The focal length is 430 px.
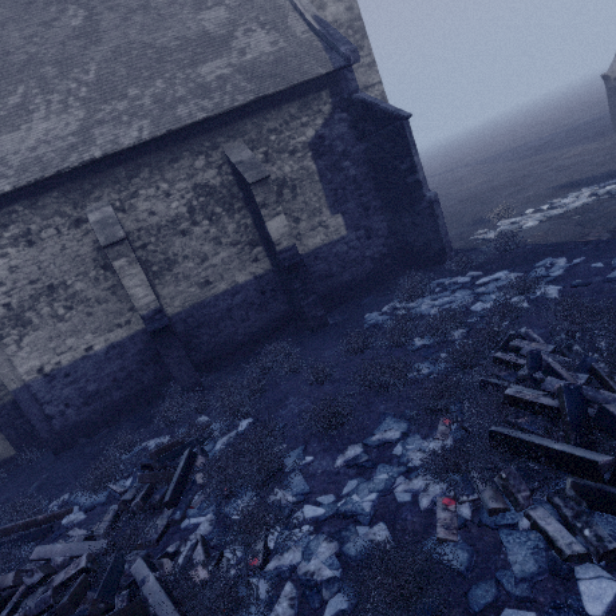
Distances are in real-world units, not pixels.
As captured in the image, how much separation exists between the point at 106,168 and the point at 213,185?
294cm

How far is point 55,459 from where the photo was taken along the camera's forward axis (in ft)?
39.0

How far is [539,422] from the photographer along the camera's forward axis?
17.2 ft

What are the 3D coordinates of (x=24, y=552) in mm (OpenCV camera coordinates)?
(-5320, 4602, 7603)

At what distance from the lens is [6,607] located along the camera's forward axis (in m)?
5.74

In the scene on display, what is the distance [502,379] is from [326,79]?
37.2ft

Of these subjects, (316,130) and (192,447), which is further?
(316,130)

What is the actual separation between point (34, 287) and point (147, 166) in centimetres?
459

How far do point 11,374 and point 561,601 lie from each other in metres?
13.2

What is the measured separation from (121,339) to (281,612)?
9.97 meters

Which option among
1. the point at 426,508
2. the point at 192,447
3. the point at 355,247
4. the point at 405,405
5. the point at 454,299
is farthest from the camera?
the point at 355,247

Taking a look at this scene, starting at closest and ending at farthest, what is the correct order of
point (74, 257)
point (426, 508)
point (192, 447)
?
point (426, 508)
point (192, 447)
point (74, 257)

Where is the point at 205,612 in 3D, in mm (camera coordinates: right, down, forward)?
(-1147, 3415, 4524)

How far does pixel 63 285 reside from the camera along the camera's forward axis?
468 inches

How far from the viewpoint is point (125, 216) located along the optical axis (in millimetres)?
12293

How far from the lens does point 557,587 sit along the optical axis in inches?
146

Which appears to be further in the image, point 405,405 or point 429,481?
point 405,405

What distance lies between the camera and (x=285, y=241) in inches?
508

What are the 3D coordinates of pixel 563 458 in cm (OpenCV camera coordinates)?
(268, 160, 445)

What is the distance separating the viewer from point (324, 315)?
1344 cm

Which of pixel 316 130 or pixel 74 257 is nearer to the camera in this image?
pixel 74 257

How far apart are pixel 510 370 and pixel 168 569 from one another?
18.9ft

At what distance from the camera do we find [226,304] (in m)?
13.5
